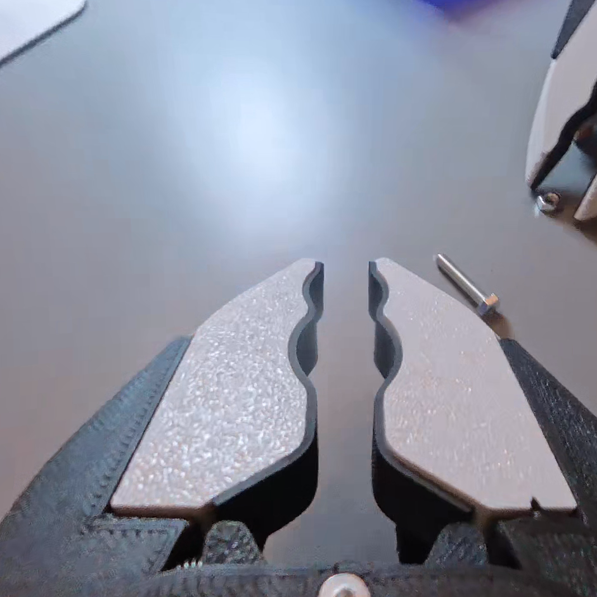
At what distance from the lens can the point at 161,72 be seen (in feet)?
1.00

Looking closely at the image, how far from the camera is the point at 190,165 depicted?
0.26m

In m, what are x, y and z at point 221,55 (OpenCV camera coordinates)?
(-0.049, -0.162, 0.307)

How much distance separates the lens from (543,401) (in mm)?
76

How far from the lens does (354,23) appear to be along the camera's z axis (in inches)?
12.16

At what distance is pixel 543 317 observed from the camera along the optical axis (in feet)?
0.59

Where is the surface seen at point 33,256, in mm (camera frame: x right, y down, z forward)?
(-128, -21, 238)

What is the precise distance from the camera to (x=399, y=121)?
25.3cm

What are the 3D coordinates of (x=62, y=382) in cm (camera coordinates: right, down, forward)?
(-9.6, 3.5, 19.9)

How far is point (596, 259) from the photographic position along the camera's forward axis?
0.625 ft

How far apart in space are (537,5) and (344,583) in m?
0.37

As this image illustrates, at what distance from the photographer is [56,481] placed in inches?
2.81

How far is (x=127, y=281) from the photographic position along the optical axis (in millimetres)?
222
